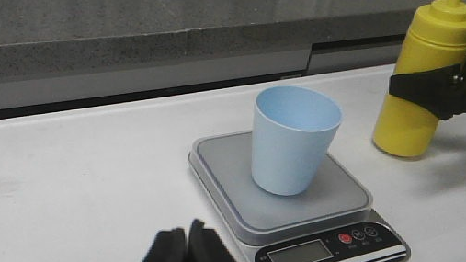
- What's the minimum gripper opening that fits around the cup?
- 6.8 cm
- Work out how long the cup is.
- 10.1 cm
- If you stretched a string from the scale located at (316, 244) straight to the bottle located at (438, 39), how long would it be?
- 23.9 cm
